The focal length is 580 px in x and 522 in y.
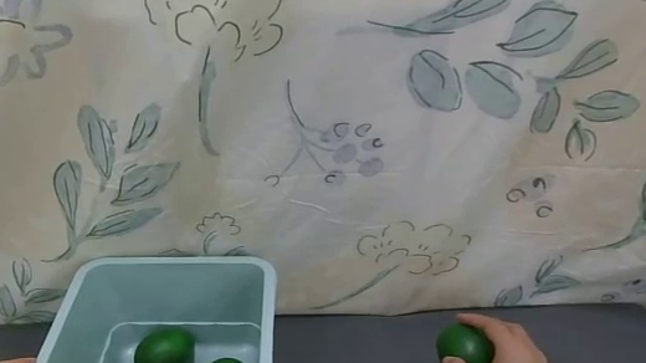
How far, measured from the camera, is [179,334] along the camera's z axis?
2.063 feet

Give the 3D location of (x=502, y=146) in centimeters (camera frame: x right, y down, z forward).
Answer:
(16.9, -3.3, 59.1)

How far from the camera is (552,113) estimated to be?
59.3 cm

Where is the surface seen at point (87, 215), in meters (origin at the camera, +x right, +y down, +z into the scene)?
(-0.243, 0.039, 0.581)

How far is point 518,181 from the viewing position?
0.636 metres

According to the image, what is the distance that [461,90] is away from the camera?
560 mm

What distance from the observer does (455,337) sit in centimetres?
59.3

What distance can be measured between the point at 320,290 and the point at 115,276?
0.243 meters

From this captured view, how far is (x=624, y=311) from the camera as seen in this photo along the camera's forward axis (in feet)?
2.566

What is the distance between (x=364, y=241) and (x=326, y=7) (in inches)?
11.00

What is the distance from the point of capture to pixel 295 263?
663 millimetres

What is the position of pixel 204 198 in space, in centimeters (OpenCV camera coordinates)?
(-12.1, 2.0, 58.7)

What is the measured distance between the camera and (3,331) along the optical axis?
0.707 metres

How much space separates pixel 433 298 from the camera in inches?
28.63
